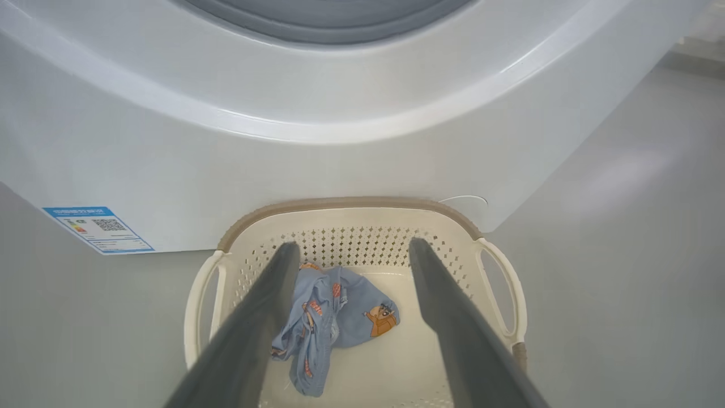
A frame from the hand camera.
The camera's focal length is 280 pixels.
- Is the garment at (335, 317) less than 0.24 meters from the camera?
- no
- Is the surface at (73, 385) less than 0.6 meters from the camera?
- yes
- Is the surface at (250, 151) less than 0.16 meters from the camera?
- no
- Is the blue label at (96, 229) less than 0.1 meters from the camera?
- no
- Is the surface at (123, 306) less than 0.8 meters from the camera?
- yes
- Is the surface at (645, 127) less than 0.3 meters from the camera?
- no
